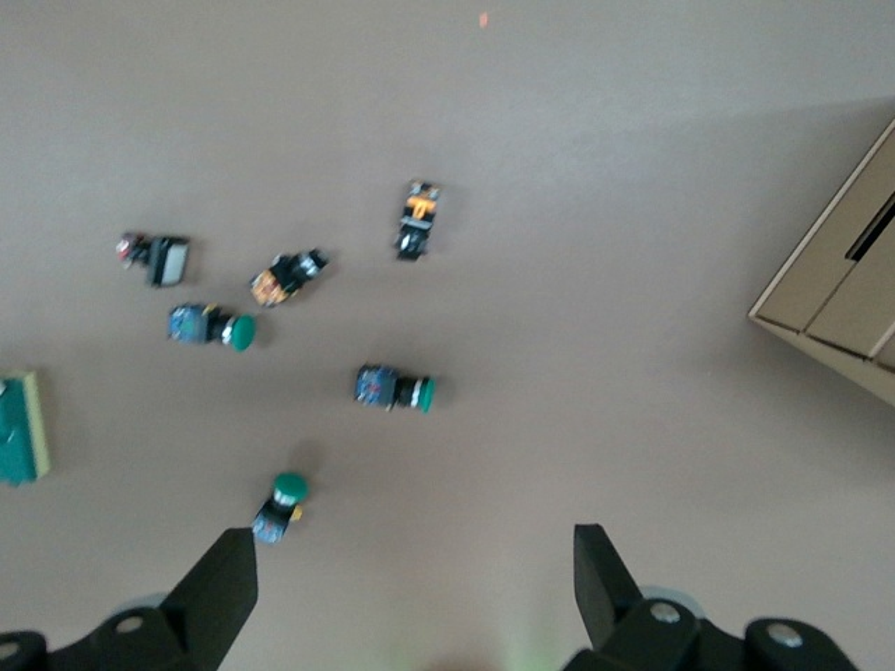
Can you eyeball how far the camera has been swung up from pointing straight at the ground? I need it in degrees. 14 deg
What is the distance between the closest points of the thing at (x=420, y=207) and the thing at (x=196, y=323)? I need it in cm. 16.3 centimetres
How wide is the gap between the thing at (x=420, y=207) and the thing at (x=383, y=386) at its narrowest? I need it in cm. 11.3 centimetres
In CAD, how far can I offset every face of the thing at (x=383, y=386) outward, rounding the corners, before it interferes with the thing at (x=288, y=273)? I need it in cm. 10.1 centimetres
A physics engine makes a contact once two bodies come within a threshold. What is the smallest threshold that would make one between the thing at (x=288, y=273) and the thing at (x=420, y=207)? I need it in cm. 7.0 centimetres
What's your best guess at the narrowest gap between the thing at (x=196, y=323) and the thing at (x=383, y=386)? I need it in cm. 11.2 centimetres
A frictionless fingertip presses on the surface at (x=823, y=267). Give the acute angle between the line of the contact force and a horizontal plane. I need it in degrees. 0 deg
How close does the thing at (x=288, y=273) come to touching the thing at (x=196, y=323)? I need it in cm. 1.9 centimetres
